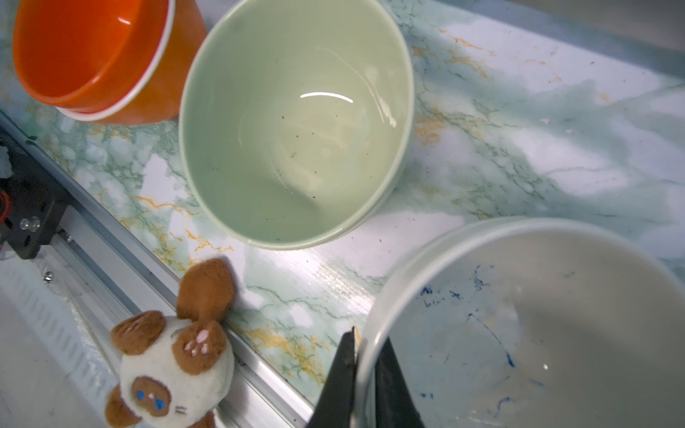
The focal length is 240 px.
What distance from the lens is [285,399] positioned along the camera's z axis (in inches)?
6.36

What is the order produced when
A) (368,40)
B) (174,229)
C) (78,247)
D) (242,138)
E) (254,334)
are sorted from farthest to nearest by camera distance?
(78,247) > (174,229) > (254,334) > (242,138) > (368,40)

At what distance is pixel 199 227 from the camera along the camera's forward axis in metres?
0.189

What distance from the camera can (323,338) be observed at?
0.519 ft

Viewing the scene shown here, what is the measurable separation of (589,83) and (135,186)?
337 mm

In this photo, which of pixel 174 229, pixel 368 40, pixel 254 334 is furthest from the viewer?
pixel 174 229

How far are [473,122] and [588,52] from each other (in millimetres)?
69

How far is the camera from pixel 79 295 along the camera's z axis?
210mm

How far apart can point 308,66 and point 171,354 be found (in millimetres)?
180

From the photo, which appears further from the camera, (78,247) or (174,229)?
(78,247)

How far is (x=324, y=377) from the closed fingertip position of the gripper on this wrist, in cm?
8.2

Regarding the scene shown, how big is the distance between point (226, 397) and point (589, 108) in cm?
29.0

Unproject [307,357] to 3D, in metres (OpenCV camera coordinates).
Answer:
(-0.032, 0.092, 0.160)

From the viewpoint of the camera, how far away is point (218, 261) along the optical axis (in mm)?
176

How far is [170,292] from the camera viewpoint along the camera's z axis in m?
0.190

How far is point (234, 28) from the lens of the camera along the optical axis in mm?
116

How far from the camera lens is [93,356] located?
0.200 meters

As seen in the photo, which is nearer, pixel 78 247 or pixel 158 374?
pixel 158 374

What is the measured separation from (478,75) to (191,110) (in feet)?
0.537

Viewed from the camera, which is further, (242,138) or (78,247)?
(78,247)

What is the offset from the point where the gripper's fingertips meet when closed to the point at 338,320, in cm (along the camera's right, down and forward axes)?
(-1.2, 1.7, 6.2)

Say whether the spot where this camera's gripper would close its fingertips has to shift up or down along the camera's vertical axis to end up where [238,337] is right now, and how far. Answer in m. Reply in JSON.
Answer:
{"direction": "down", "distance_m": 0.036}

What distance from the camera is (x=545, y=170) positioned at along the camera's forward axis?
0.137 meters

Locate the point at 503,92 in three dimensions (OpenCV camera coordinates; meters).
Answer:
(0.090, -0.067, 0.145)

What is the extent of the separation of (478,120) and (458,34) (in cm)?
5.5

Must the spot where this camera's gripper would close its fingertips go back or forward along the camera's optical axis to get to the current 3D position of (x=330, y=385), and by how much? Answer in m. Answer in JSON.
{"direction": "back", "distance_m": 0.026}

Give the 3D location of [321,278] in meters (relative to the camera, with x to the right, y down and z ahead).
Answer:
(-0.022, 0.043, 0.162)
